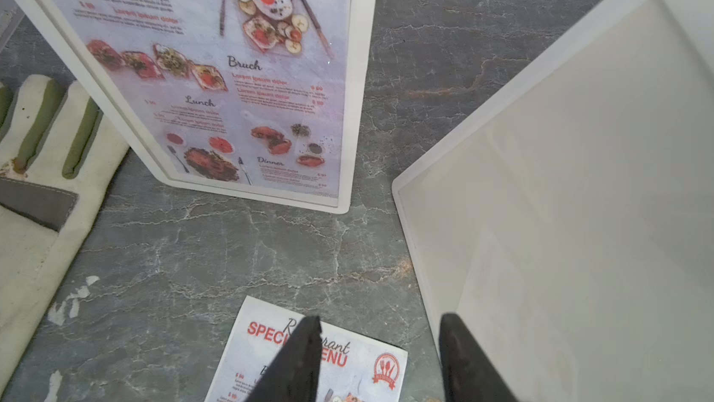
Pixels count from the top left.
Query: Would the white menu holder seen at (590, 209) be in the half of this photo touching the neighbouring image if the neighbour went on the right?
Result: Yes
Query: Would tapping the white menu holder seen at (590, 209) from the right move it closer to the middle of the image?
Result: Yes
